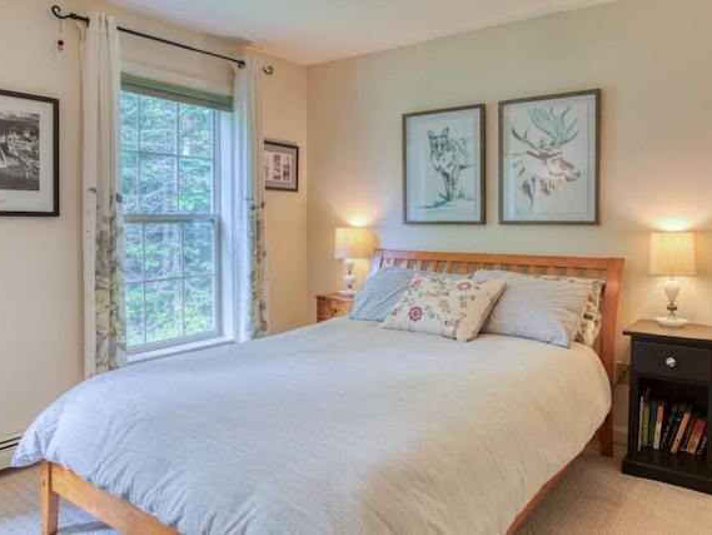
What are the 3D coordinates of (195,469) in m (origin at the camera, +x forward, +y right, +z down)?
(1.54, -0.44, 0.56)

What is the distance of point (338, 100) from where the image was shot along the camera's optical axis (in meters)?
4.36

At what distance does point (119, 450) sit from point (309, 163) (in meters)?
3.14

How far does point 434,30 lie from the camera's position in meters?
3.66

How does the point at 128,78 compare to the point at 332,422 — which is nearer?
the point at 332,422

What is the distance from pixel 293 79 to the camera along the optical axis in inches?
174

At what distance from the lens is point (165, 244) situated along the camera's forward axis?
3.69 m

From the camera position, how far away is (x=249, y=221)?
12.8ft

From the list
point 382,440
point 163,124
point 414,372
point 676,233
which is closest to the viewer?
point 382,440

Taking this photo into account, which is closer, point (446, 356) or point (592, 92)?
point (446, 356)

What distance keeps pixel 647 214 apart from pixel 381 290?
1.57 meters

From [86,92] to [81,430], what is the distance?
6.38ft

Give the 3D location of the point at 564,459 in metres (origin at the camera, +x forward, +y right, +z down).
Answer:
(2.16, 0.82, 0.75)

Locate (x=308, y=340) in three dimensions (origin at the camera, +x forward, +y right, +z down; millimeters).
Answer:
(2861, -243, 372)

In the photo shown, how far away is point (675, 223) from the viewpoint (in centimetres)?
298

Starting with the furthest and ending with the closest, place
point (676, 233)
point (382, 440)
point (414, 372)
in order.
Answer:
1. point (676, 233)
2. point (414, 372)
3. point (382, 440)

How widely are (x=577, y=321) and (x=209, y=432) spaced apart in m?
1.95

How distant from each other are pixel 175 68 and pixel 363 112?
137 cm

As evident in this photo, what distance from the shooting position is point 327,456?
147 cm

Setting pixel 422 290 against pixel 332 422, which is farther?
pixel 422 290

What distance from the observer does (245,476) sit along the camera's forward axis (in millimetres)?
1449

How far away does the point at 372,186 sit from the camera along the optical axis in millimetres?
4198

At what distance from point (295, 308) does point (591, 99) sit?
8.72ft
